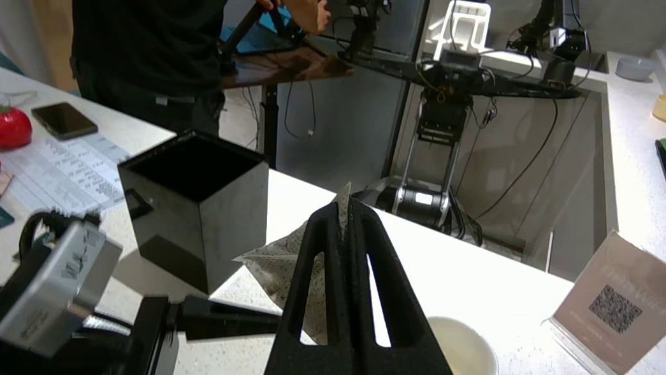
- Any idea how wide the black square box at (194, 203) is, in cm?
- Just about 18.8 centimeters.
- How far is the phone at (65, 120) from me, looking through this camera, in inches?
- It's 34.1 inches away.
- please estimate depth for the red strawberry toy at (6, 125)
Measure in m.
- About 0.754 meters.
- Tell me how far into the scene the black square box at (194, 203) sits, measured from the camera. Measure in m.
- I'd estimate 0.446 meters.
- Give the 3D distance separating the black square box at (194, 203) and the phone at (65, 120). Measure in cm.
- Around 61.4 centimeters, point to point.
